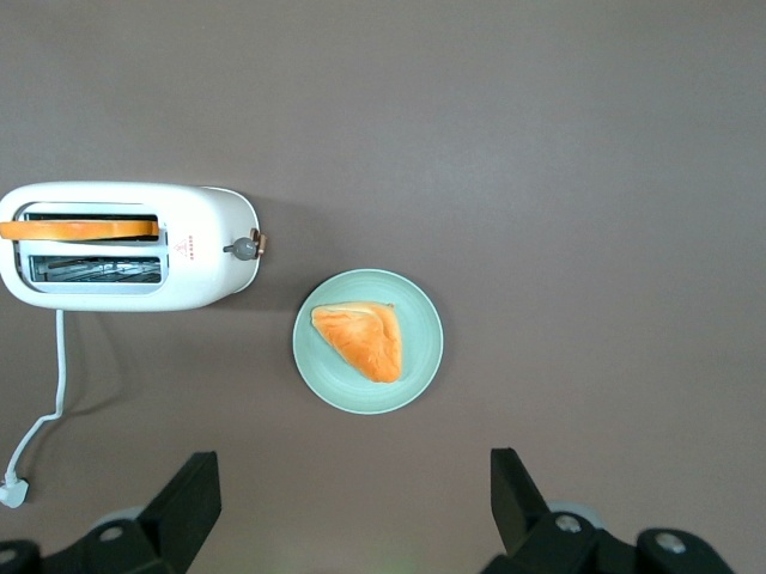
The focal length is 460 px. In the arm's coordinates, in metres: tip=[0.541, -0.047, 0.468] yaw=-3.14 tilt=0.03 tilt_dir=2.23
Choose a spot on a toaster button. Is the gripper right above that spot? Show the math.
Toaster button: at (244, 249)
Where the gripper would land: (377, 277)
Error right in the image ≈ -0.135 m
Error up in the image ≈ 0.047 m
Image right, in the arm's axes = (cos(yaw), sin(yaw)) = (cos(-3.14), sin(-3.14)) = (-1.000, -0.002)
Image up, in the arm's axes = (-sin(yaw), cos(yaw)) = (0.002, -1.000)
Move = error right · image right + error up · image up = -0.135 · (-1.000, -0.002) + 0.047 · (0.002, -1.000) = (0.135, -0.047) m
Goal = tip + move = (0.541, -0.047) + (0.135, -0.047) = (0.676, -0.094) m
Distance to move = √(0.135² + (-0.047)²) = 0.143 m
Lined up (within 0.02 m)? 0.143 ≥ 0.02, so no
